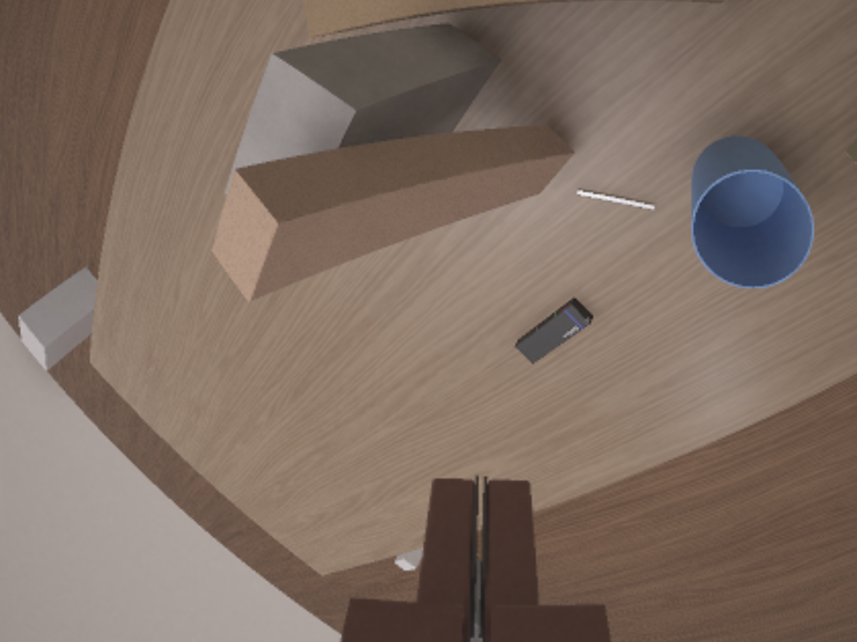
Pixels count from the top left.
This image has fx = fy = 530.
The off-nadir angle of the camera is 42 deg.
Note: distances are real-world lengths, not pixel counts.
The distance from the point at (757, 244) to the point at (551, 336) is 179 mm.
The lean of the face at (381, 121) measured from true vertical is 0 deg.
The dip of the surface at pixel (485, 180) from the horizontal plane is 74 deg.
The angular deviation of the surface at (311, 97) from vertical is 89 deg.
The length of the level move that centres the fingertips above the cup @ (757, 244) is 80 mm.
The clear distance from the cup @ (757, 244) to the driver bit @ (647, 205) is 28 mm.
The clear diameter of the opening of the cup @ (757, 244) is 65 mm.
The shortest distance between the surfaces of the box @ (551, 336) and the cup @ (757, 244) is 120 mm.
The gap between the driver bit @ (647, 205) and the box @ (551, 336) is 84 mm.
